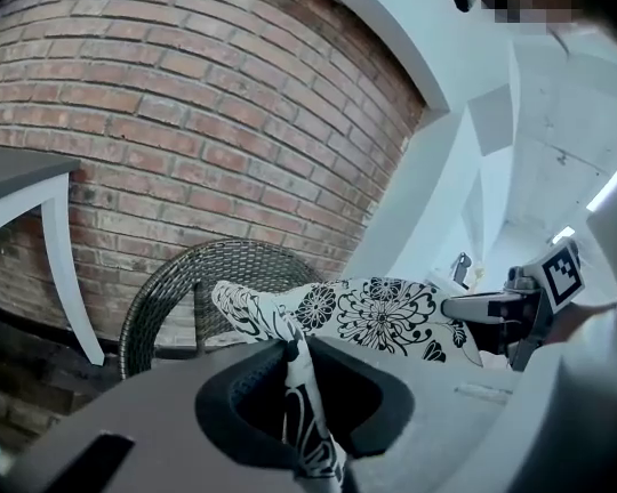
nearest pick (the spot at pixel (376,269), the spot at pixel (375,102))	the spot at pixel (375,102)
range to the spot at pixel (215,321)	38.5 cm
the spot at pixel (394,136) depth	58.5 cm
